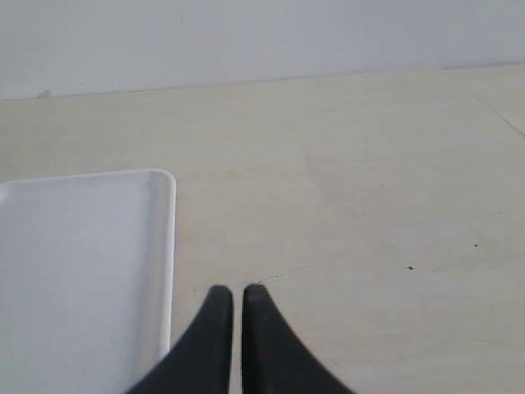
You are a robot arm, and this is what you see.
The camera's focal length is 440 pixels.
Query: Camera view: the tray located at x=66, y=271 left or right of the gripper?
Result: Left
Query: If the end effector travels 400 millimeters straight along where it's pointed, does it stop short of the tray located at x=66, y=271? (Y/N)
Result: N
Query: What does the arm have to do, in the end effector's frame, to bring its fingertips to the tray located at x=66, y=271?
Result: Left 140 millimeters, down 110 millimeters and forward 217 millimeters
